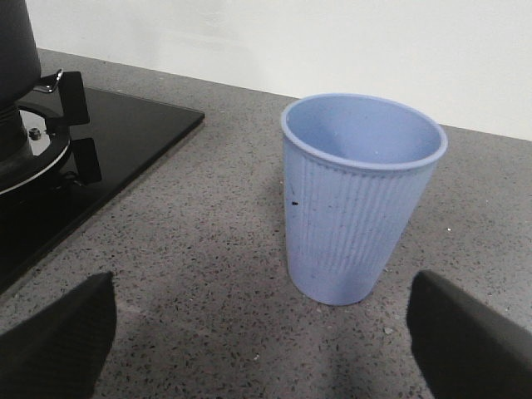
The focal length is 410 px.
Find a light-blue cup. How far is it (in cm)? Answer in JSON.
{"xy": [362, 199], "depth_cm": 18.3}
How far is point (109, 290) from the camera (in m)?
0.099
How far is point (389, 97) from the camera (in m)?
0.474
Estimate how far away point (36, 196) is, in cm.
30.5
